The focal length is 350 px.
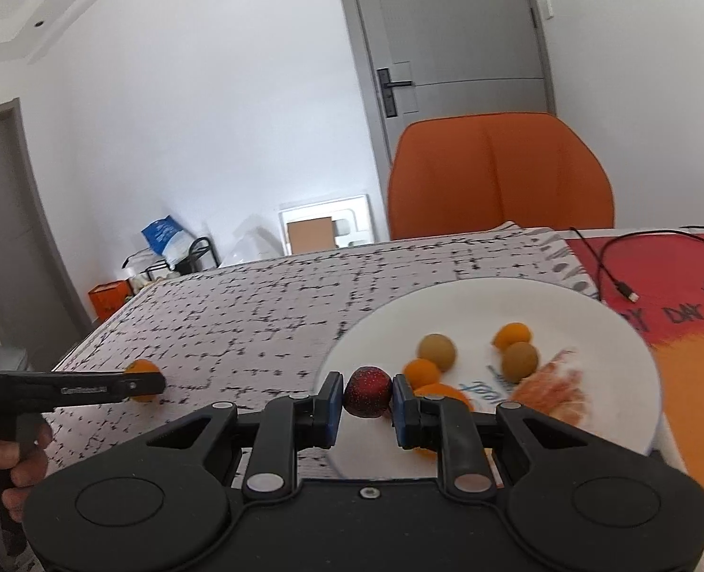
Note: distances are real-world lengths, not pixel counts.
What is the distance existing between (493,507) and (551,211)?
28.28 inches

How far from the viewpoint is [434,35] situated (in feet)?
4.019

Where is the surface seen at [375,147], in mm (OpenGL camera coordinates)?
(102, 624, -1516)

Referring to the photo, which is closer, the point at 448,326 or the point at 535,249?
the point at 448,326

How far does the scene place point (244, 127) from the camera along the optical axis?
1.576 m

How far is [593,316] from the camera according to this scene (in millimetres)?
197

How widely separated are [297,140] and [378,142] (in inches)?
15.26

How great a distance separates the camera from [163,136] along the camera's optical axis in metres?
1.642

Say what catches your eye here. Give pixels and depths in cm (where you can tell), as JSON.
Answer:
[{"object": "dark red fruit", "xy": [367, 392], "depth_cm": 11.8}, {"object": "white plate", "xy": [597, 325], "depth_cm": 19.2}, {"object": "black cable", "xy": [601, 263]}]

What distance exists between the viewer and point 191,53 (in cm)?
140.7

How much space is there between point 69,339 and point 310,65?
98.48 inches

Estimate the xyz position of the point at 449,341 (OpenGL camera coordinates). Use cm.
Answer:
(6.4, -3.7, -22.6)

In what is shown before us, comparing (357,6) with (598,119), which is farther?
(357,6)

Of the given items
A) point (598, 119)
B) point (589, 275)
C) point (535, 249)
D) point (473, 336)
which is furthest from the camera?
point (598, 119)

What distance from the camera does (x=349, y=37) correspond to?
4.230ft

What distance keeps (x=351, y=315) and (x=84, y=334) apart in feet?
9.220

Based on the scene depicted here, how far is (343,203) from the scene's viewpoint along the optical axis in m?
1.656

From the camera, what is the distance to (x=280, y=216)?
5.734ft
